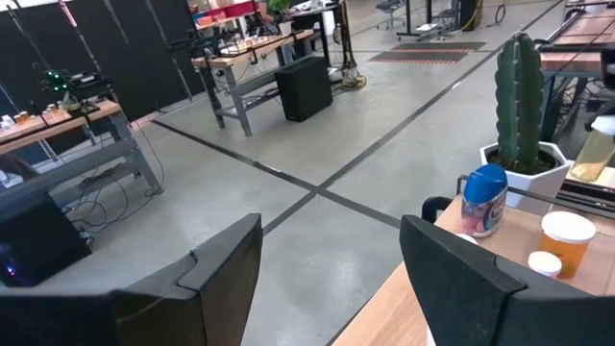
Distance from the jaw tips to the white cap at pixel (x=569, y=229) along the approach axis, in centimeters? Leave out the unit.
19.6
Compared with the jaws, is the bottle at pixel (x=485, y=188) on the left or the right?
right
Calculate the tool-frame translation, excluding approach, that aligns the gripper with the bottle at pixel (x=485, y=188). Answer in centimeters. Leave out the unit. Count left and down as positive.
[-21.0, 9.3]
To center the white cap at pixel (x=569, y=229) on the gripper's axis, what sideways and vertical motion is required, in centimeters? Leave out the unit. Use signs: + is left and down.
[-26.9, 11.2]
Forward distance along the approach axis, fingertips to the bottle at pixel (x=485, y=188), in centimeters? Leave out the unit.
26.4
